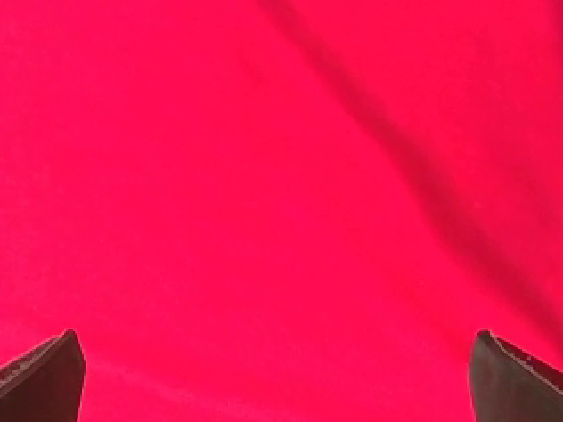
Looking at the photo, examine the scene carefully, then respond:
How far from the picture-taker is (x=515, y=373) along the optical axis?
0.397 feet

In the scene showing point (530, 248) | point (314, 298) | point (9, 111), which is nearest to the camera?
point (530, 248)

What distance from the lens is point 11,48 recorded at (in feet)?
0.95

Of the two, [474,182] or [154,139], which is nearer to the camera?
[474,182]

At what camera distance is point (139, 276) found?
282 millimetres

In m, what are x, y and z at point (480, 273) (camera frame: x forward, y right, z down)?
(0.227, 0.065, 0.021)

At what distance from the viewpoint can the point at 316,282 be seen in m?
0.25

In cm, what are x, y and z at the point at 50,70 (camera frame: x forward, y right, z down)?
(28.4, -9.3, -5.6)

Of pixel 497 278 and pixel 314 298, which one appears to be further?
pixel 314 298

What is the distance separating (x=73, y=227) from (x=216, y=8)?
0.359ft

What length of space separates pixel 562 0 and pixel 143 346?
199 millimetres

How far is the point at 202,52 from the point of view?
10.04 inches

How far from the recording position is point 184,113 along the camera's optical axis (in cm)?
26.2

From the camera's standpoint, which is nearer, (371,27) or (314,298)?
(371,27)

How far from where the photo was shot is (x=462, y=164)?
0.22m

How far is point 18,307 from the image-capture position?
312 mm

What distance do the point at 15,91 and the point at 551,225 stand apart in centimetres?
21.7

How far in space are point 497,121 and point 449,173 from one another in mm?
22

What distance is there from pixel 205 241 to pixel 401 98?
92 millimetres

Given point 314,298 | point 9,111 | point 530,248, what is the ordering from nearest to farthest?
point 530,248 → point 314,298 → point 9,111

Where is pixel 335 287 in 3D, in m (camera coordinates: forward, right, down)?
(0.248, 0.019, 0.028)

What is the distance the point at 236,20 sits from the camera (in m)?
0.25

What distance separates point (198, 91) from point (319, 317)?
9.4 cm
